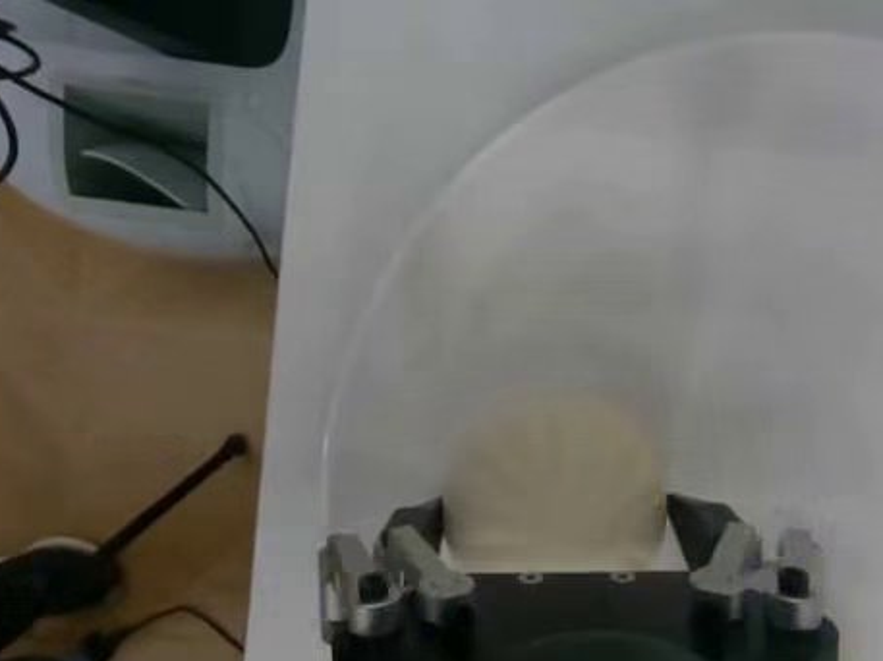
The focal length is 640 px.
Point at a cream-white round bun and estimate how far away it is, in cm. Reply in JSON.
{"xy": [551, 474], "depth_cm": 23.4}
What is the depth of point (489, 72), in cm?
22.9
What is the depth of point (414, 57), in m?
0.23
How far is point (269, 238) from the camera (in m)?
0.75
